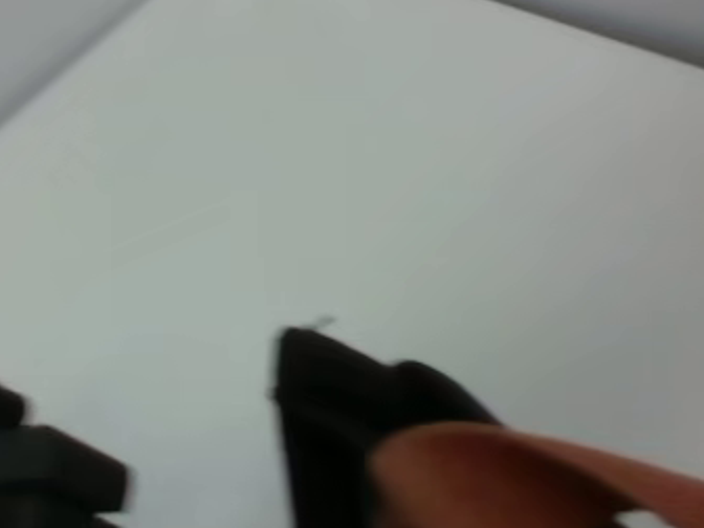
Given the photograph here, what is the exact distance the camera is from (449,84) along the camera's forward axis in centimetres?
57.1

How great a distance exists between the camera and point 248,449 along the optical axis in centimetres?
47.4

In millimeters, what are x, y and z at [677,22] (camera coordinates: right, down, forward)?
(131, -98, 534)

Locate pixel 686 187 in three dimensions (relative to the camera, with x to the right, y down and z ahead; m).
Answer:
(0.122, -0.028, 0.484)

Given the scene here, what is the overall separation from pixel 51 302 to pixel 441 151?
19.0cm

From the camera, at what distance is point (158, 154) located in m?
0.618

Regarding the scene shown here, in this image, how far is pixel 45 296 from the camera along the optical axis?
57.8 centimetres

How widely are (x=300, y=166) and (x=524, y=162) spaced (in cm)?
10.5

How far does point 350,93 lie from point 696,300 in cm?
20.8

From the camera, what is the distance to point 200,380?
50.7 cm

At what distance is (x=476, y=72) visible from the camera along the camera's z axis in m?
0.569

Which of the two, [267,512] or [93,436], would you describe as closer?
[267,512]

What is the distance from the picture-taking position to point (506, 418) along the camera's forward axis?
0.444 meters

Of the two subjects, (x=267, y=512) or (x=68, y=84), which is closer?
(x=267, y=512)

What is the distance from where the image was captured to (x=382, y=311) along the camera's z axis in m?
0.495

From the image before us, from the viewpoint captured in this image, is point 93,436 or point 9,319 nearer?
point 93,436

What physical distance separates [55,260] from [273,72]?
0.142 meters
